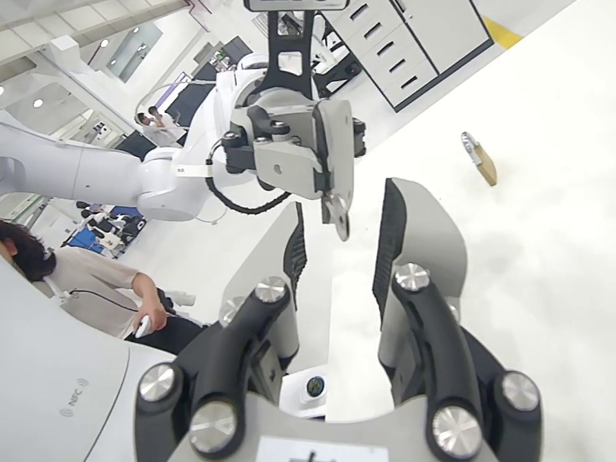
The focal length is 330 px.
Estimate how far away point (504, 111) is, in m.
0.424
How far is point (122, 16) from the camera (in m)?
5.226
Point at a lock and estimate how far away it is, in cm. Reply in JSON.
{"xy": [477, 157], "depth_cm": 35.5}
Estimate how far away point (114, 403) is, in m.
0.348
